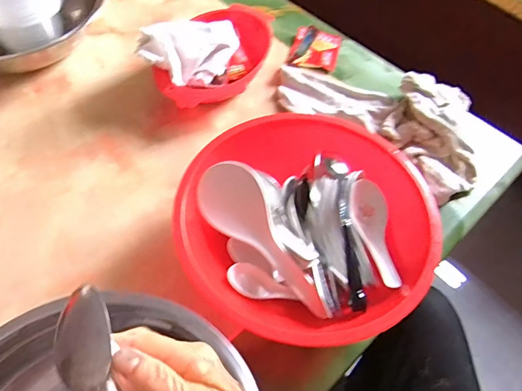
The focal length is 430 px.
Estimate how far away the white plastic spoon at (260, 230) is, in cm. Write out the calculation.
Opposite edges: (209, 167), (331, 317)
Physical size across the view ~ 19.0 cm
Size in the image = sqrt((331 - 209)**2 + (317 - 167)**2) = 193 px
Depth = focal length * physical size / size in the image = 430 * 19.0 / 193 = 42.3 cm
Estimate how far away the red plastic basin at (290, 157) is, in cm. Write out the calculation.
Opposite edges: (172, 229), (441, 229)
Physical size across the view ~ 27.4 cm
Size in the image = 441 - 172 = 269 px
Depth = focal length * physical size / size in the image = 430 * 27.4 / 269 = 43.8 cm
